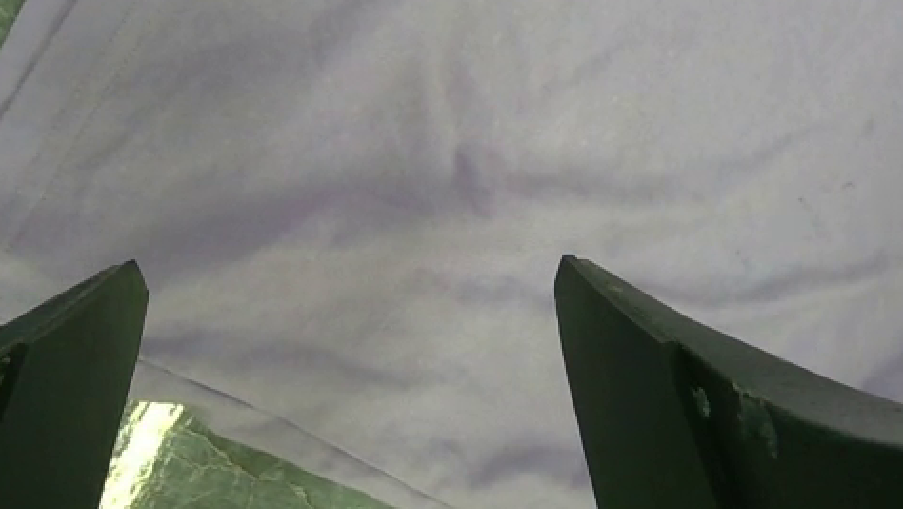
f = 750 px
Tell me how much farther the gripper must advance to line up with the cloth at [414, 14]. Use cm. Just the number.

12.3

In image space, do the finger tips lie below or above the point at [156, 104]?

below

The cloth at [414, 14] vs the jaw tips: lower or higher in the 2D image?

higher

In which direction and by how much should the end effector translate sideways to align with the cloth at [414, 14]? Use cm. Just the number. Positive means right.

+2.2

